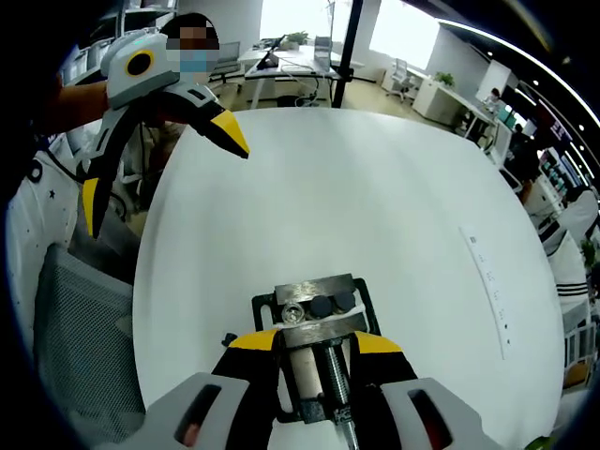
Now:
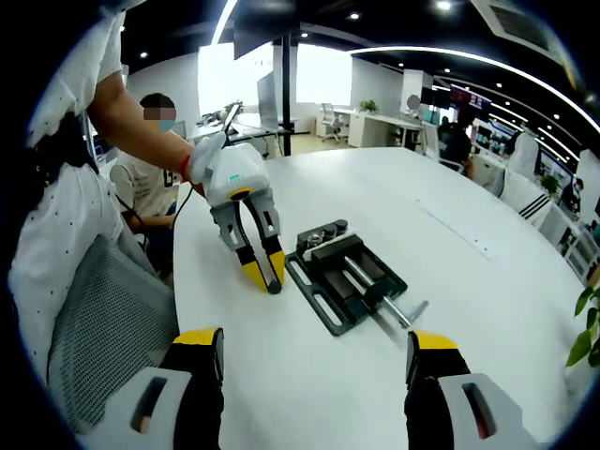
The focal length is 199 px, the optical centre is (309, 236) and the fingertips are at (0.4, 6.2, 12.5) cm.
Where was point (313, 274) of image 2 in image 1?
[277, 351]
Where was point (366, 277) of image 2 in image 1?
[338, 391]
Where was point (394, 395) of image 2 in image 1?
out of view
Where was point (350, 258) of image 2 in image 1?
[332, 349]
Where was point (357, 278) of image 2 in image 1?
[328, 382]
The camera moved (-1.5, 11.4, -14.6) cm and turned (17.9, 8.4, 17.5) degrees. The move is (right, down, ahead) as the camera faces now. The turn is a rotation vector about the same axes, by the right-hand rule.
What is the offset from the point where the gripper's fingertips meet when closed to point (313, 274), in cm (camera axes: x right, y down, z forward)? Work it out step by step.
Match in image 1: (277, 351)
Lens distortion: large, but it mostly cancels out here
With the camera's turn undone = (277, 351) rotated by (-17.9, -8.4, -17.5) degrees = (292, 472)
Parallax in y = 472 - 274 = 198 px
Pixels from centre = 472 - 236 = 236 px
Depth = (focal length * move down - pixels from centre * move ahead) / parallax = (199 * 11.4 - 236 * (-14.6)) / 198 = (2268.6 - (-3445.6)) / 198 = 5714.2 / 198 = 28.9 cm
Right of the camera = (x - centre x) * depth / focal length = (313 - 309) * 28.9 / 199 = 0.6 cm
Down from the camera = (y - centre y) * depth / focal length = (274 - 236) * 28.9 / 199 = 5.5 cm
From the fingertips = (right, down, depth) - fingertips = (0.6, 5.5, 28.9) - (0.4, 6.2, 12.5) = (0.2, -0.7, 16.4) cm
Between the fingers? no
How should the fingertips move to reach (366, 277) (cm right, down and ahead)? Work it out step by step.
Match in image 1: (338, 391)
Lens distortion: too large to triangulate
Depth ≈ 24.4 cm
Right of the camera ≈ 7.2 cm
Down from the camera ≈ 5.3 cm
From the fingertips = (right, down, depth) - fingertips = (7.2, 5.3, 24.4) - (0.4, 6.2, 12.5) = (6.8, -0.9, 11.9) cm
Between the fingers? no
